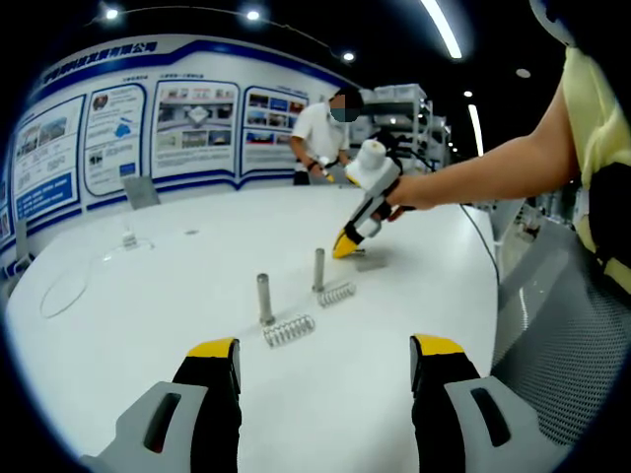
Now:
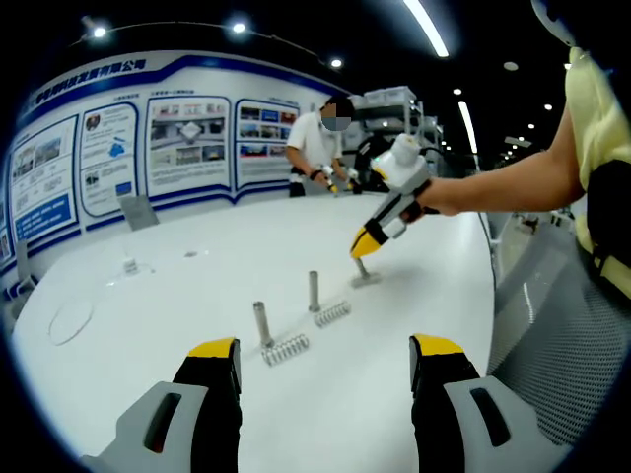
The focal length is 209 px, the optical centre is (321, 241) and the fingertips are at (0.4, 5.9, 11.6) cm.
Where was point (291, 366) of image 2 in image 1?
[293, 350]
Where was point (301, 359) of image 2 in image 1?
[303, 342]
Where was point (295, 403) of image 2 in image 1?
[296, 388]
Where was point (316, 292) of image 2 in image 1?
[322, 271]
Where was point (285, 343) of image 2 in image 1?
[288, 323]
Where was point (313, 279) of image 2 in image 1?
[319, 257]
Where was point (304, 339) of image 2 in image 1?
[307, 320]
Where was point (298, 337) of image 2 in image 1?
[301, 318]
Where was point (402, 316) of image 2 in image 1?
[404, 304]
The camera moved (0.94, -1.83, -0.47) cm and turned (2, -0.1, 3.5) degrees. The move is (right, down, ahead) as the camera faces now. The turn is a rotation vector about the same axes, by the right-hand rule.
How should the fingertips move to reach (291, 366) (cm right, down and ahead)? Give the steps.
In image 1: (293, 350)
Lens distortion: too large to triangulate
Estimated depth ≈ 18.5 cm
Right of the camera ≈ -3.0 cm
Down from the camera ≈ 12.8 cm
Offset = (right, down, depth) - fingertips = (-3.0, 12.8, 18.5) - (0.4, 5.9, 11.6) = (-3.4, 6.9, 6.9) cm
Between the fingers? no
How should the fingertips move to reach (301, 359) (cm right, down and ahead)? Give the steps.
In image 1: (303, 342)
Lens distortion: too large to triangulate
Estimated depth ≈ 19.6 cm
Right of the camera ≈ -2.1 cm
Down from the camera ≈ 12.5 cm
Offset = (right, down, depth) - fingertips = (-2.1, 12.5, 19.6) - (0.4, 5.9, 11.6) = (-2.5, 6.6, 8.0) cm
Between the fingers? no
